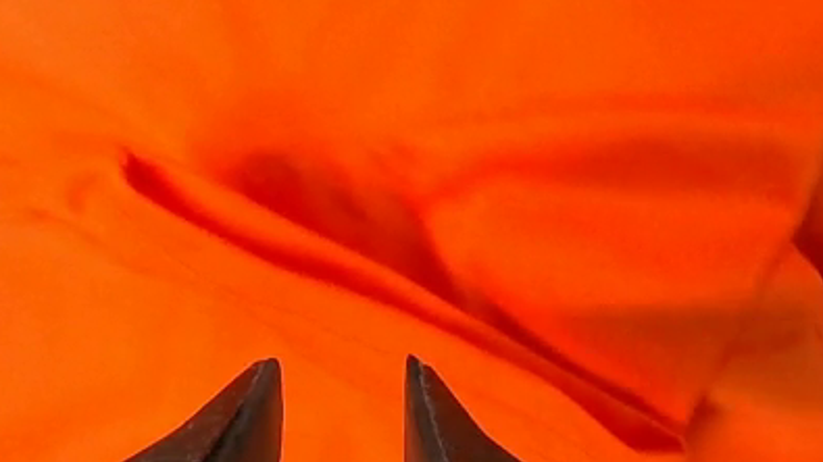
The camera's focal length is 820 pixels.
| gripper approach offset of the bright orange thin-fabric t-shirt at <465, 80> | 0.079 metres. |
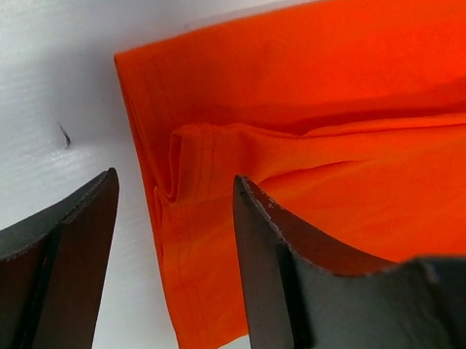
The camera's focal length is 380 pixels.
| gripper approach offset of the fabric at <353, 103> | 0.066 metres. |
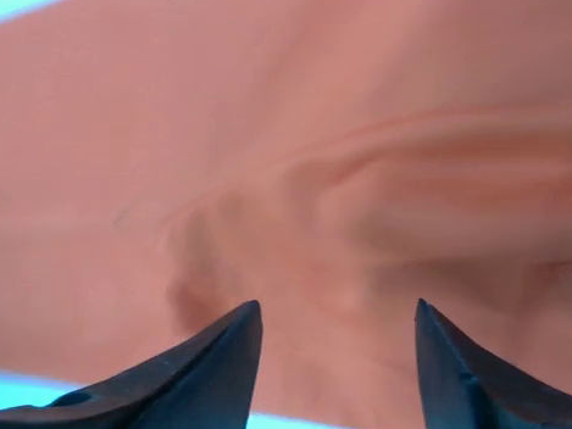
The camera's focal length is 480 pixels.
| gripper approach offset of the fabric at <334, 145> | 0.070 metres. |
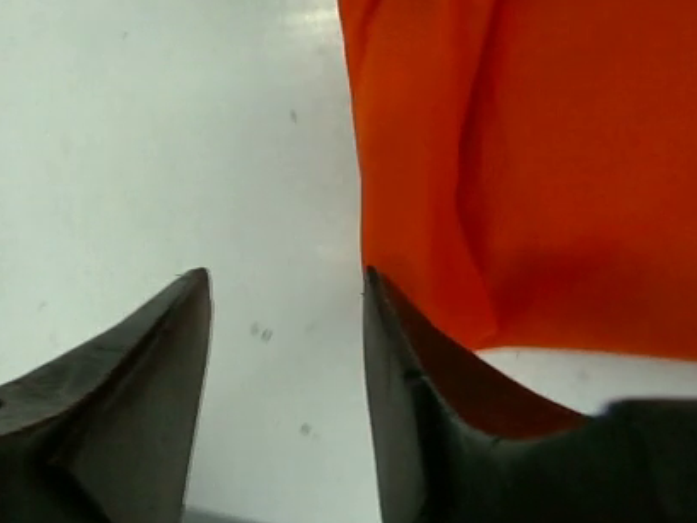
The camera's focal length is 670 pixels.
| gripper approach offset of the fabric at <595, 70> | 0.066 metres. |
